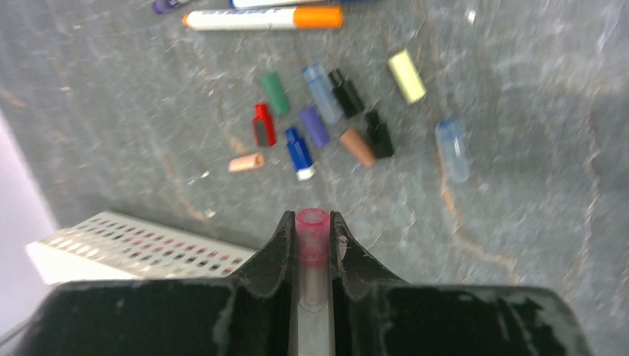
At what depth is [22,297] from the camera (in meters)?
0.49

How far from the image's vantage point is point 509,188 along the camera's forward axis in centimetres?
21.2

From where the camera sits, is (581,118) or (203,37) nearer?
(581,118)

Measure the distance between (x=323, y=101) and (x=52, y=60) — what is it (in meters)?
0.30

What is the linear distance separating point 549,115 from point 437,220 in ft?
0.33

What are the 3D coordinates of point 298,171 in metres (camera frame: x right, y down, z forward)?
(-0.017, -0.006, 0.259)

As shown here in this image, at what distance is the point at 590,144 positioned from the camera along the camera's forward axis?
18.4 cm

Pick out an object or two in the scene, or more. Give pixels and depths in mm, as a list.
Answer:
- grey table (519,208): 216 mm
- orange-capped pen (263,18): 215 mm
- loose caps (322,93): 224 mm
- pen cap (312,231): 115 mm

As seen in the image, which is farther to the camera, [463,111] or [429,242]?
[429,242]

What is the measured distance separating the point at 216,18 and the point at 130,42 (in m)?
0.10

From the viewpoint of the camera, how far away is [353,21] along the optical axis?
0.20 m

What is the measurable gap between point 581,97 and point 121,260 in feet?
1.29

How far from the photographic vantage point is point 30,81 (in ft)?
1.17

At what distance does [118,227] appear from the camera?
37.5 cm

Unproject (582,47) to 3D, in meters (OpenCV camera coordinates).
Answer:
(0.138, -0.069, 0.167)

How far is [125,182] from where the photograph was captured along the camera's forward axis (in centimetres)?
37.4

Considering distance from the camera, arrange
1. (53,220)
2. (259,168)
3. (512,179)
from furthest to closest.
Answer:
(53,220) → (259,168) → (512,179)

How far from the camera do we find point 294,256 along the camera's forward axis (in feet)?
0.30
